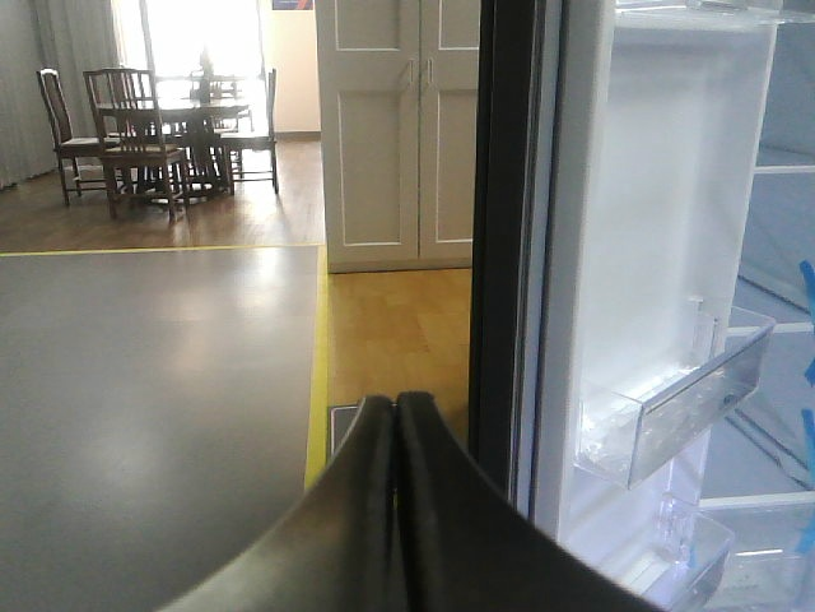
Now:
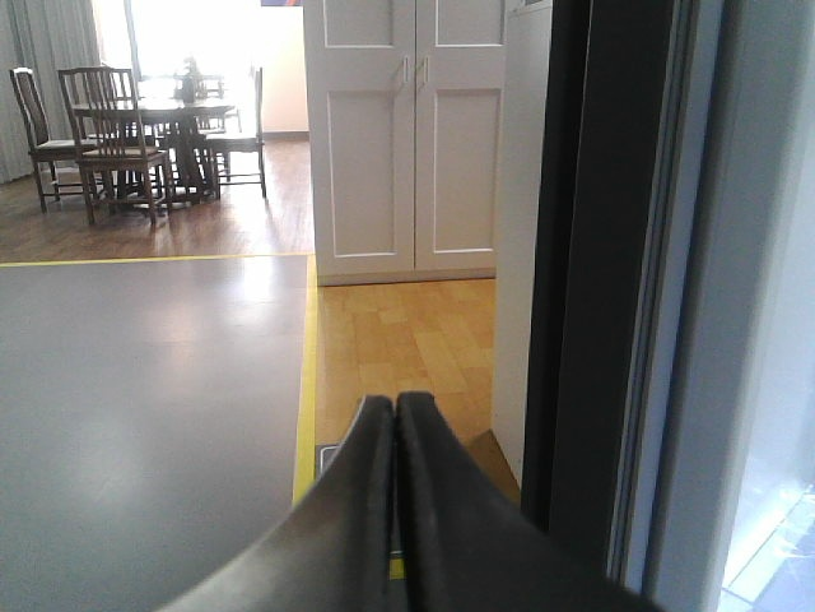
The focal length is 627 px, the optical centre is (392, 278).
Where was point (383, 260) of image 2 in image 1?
[389, 249]
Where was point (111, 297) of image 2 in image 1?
[136, 282]
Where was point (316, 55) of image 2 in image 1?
[328, 58]
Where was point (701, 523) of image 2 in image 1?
[567, 337]
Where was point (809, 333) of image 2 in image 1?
[674, 250]
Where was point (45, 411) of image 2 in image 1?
[83, 378]
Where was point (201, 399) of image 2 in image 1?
[223, 369]
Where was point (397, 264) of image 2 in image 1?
[403, 253]
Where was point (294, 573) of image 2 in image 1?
on the gripper
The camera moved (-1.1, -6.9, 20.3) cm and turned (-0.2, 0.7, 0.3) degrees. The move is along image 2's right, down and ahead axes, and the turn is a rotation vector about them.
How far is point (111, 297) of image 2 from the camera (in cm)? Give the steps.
Same point in image 1: (136, 282)
Lens distortion: small
With the camera's turn undone = (136, 282) rotated by (0.2, -0.7, -0.3) degrees = (127, 281)
Parallax in x = 127 - 111 = 16 px
Pixels from centre = 127 - 392 = -265 px
Depth = (focal length * move right - pixels from centre * move ahead) / parallax = (627 * (-1.1) - (-265) * 20.3) / 16 = (-689.7 - (-5379.5)) / 16 = 4689.8 / 16 = 293.1 cm
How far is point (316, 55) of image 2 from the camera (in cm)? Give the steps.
Same point in image 1: (328, 58)
Lens distortion: small
With the camera's turn undone = (328, 58) rotated by (0.2, -0.7, -0.3) degrees = (319, 56)
Parallax in x = 319 - 316 = 3 px, too small to triangulate
Depth: about 261.6 cm
